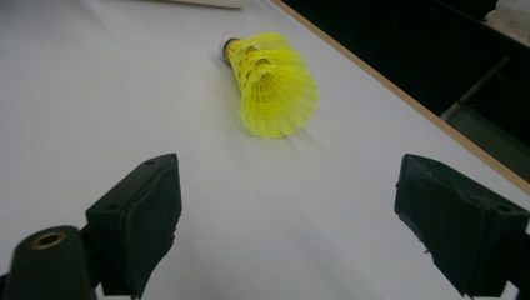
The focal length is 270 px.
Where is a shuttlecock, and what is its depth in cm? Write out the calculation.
Location: (269, 85)
Opposite edges: (258, 35), (288, 134)
Span in the image = sqrt((288 - 258)^2 + (134 - 35)^2) = 103 px
Physical span: about 9.3 cm
Distance from the camera = focal length * physical span / span in the image = 270 * 9.3 / 103 = 24.4 cm
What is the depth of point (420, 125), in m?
0.35
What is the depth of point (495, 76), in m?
1.25
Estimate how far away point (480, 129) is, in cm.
136.9
